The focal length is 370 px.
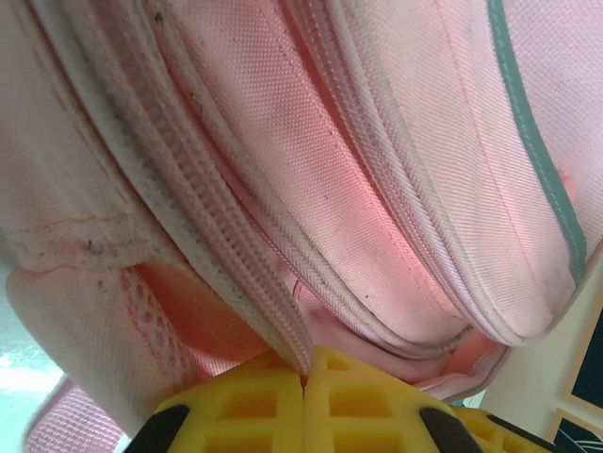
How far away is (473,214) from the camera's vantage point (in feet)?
0.376

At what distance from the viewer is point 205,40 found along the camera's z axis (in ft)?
0.235

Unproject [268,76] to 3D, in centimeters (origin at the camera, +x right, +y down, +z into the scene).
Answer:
(-0.7, -3.3, 8.1)

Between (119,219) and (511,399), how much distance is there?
77.1 centimetres

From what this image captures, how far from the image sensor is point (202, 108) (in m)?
0.073

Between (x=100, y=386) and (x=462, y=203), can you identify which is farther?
(x=462, y=203)

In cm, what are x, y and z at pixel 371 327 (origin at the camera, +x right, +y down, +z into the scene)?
(2.3, 3.2, 12.1)

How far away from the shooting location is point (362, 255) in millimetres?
111

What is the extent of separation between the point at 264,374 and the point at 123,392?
0.099 ft

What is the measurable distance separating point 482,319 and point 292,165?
93 millimetres

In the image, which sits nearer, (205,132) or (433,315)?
(205,132)

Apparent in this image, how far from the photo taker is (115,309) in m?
0.076

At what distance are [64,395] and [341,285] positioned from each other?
0.081 metres

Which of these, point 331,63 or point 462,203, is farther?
point 462,203

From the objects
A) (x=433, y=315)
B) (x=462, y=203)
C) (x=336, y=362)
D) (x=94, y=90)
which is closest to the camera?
(x=94, y=90)

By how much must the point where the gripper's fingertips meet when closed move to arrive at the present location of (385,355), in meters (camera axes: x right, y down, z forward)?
(0.029, 0.011, 0.040)

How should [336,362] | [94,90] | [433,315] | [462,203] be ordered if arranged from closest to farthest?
[94,90], [336,362], [462,203], [433,315]

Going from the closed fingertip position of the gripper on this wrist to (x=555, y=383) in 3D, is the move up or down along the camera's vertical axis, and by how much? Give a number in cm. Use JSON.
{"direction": "down", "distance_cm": 23.3}

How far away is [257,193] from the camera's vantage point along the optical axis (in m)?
0.086

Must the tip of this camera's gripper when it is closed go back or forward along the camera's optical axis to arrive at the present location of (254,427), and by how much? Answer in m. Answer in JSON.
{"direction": "back", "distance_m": 0.034}

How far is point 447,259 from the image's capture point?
11.6cm

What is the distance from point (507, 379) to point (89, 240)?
0.773 meters

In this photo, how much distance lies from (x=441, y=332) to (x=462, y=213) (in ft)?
0.180

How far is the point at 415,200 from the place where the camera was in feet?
0.338

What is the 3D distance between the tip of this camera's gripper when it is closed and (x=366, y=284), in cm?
3.3

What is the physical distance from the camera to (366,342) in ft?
0.417

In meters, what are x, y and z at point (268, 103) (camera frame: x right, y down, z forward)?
(-0.007, -0.028, 0.083)
